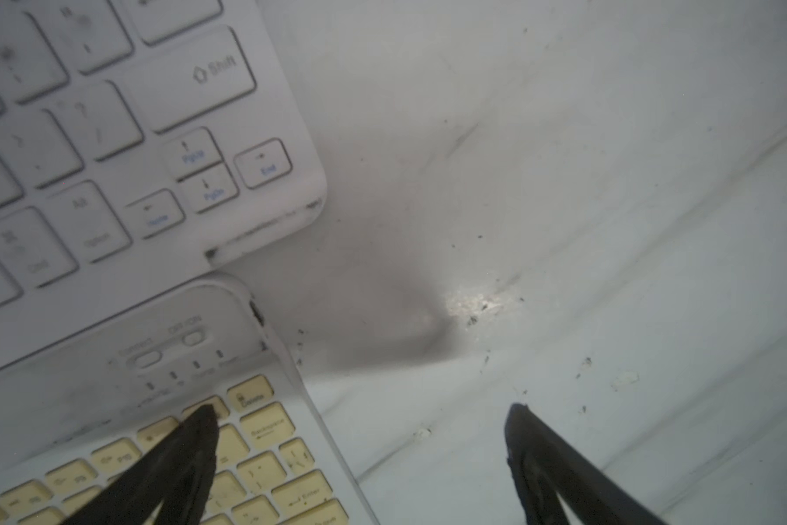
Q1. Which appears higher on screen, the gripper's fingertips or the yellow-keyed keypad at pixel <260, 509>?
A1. the gripper's fingertips

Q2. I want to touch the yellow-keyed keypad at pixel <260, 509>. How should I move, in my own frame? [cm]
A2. 4.3 cm to the left, 5.7 cm down, 0.3 cm forward

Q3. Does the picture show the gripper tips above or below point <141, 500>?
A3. above

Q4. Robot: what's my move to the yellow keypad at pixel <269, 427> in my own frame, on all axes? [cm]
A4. 3.6 cm to the left, 1.7 cm down, 1.0 cm forward

